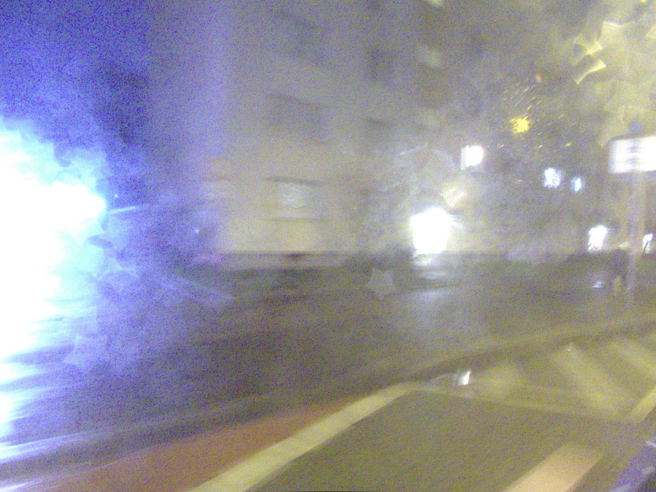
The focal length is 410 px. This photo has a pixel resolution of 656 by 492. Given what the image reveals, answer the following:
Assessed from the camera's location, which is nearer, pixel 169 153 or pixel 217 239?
pixel 217 239

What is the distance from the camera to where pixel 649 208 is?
1368 inches

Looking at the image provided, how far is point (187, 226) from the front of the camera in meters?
16.2

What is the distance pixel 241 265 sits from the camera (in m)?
13.5

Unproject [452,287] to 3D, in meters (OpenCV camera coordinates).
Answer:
(3.68, 1.18, 11.99)

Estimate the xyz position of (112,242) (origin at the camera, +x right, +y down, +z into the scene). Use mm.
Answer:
(-10256, -157, 19458)

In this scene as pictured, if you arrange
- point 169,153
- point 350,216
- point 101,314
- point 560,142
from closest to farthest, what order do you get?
point 101,314
point 350,216
point 169,153
point 560,142

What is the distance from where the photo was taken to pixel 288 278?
36.2 feet

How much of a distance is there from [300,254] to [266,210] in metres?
2.15

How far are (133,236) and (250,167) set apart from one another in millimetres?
5457

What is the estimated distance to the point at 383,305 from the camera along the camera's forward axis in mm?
8531

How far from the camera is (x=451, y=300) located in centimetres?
952

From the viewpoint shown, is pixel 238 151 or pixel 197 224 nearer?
pixel 238 151

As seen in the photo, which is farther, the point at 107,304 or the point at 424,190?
the point at 424,190

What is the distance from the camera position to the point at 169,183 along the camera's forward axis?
18643 millimetres

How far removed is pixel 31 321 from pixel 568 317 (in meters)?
9.15

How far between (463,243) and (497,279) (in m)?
5.57

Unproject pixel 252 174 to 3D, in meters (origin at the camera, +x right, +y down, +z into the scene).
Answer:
(-2.48, -2.28, 13.47)

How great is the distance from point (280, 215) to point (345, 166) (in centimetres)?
334

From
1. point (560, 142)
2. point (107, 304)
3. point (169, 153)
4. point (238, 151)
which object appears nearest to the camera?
point (107, 304)

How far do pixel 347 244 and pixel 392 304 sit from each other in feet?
24.5

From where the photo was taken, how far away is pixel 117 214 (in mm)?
18343

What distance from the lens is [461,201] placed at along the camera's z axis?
65.3 feet
